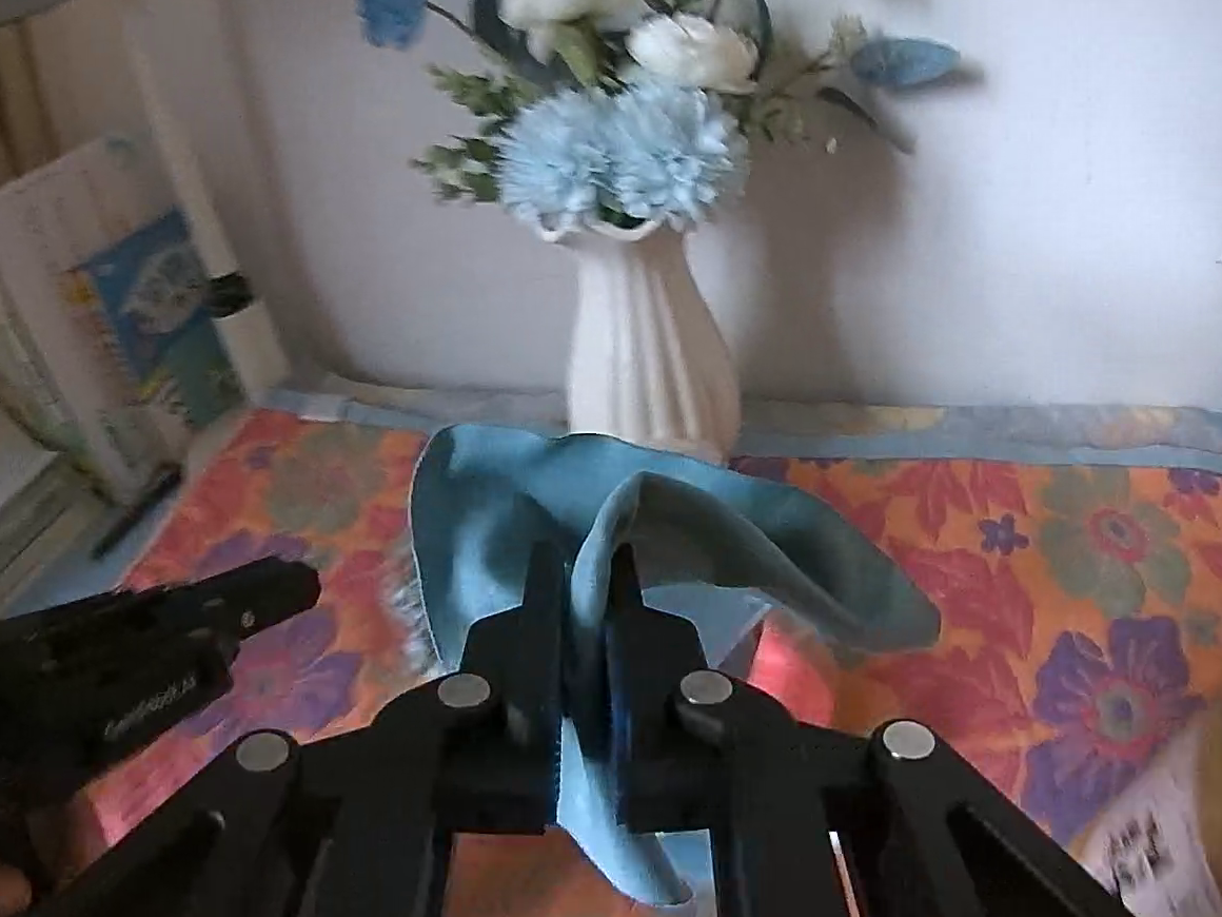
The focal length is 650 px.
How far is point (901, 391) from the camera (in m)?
0.396
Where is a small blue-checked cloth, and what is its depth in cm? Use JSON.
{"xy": [489, 492], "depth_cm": 15.0}
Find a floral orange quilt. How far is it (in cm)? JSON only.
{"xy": [1103, 602], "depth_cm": 22.0}
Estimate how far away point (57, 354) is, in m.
0.417
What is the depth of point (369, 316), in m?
0.529
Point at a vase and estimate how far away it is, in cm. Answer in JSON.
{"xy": [653, 377], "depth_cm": 30.6}
